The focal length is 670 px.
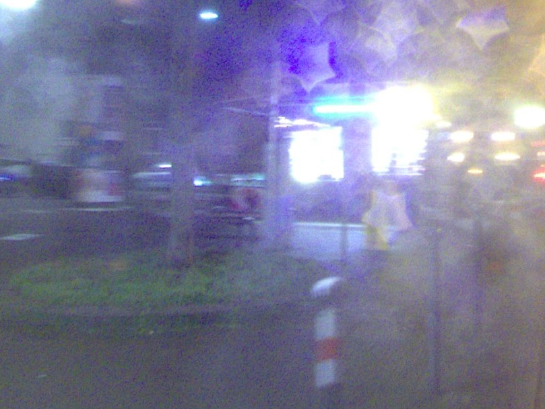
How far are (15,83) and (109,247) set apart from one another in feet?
118

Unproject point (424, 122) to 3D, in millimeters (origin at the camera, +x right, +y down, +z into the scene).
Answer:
(3364, -1732, 14519)

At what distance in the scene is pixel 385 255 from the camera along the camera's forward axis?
9739 millimetres

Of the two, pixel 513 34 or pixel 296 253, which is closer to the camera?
pixel 296 253

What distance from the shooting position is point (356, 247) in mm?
10781

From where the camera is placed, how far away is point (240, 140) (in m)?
36.7

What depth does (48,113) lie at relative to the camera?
42.1 m

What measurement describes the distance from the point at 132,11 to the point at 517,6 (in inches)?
1111

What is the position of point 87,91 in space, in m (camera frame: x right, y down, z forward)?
(-5.25, -3.12, 19.11)

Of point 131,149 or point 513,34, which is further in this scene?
point 131,149

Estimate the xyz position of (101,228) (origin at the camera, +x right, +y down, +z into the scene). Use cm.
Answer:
(-338, 42, 1352)

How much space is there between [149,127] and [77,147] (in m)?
20.3

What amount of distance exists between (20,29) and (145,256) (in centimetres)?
3851

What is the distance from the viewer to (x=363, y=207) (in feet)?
33.5

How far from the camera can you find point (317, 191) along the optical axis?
15389mm

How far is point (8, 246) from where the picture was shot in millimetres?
10997

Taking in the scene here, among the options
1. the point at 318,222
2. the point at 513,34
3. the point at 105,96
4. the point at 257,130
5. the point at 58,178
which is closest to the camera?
the point at 318,222

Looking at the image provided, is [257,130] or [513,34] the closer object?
[513,34]

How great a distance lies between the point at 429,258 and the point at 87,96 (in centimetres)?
1266

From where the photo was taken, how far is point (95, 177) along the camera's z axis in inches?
759

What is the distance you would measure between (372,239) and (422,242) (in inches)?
41.7

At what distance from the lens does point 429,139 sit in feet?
46.0

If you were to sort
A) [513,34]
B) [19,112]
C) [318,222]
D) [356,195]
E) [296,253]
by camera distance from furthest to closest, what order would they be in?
[19,112]
[513,34]
[318,222]
[296,253]
[356,195]
